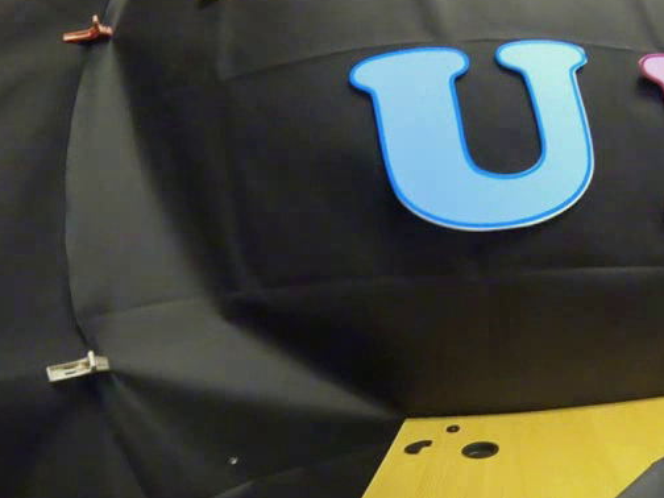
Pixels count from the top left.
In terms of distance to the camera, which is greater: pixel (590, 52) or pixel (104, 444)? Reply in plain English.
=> It's pixel (104, 444).
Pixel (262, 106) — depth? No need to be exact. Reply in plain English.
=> The depth is 63 cm.
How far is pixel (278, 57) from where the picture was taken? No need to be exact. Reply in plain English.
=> Its depth is about 61 cm.
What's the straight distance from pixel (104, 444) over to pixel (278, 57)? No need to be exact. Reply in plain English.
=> My estimate is 76 cm.
